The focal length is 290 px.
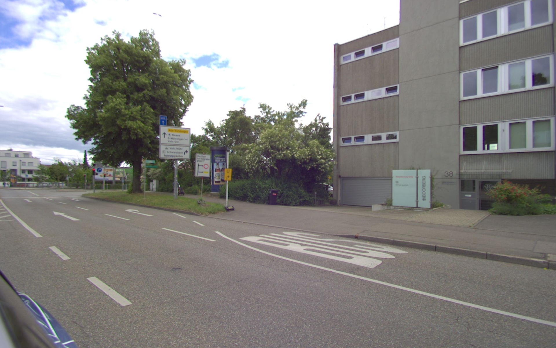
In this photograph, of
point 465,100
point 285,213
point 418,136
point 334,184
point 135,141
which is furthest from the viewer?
point 135,141

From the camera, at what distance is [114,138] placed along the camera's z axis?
23.3m

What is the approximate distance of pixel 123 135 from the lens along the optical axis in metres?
25.7

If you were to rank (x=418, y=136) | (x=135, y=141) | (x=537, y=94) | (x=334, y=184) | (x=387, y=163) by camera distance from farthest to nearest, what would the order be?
(x=135, y=141) → (x=334, y=184) → (x=387, y=163) → (x=418, y=136) → (x=537, y=94)

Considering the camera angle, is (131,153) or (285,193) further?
(131,153)

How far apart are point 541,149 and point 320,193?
1345cm

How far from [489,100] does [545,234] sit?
12144 millimetres

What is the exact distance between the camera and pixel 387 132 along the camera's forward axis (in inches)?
815

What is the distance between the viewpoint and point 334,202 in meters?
22.6

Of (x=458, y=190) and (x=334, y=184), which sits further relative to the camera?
(x=334, y=184)

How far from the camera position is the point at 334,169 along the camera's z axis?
23.1 m

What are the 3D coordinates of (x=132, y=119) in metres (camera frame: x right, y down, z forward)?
(-10.96, -4.08, 22.44)

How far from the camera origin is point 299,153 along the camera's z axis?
18.3m

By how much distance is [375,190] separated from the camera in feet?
70.1

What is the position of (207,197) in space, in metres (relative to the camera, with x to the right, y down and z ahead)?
(-5.81, 2.06, 25.47)

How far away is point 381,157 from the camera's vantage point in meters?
20.9

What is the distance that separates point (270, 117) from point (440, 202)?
14509 millimetres

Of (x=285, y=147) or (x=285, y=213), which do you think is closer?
(x=285, y=213)

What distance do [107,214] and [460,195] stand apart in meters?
19.8

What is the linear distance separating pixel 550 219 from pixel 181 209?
1592 cm

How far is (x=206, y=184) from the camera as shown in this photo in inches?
1152

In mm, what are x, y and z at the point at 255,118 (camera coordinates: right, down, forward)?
(-1491, -4340, 23636)

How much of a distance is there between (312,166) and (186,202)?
8490 mm
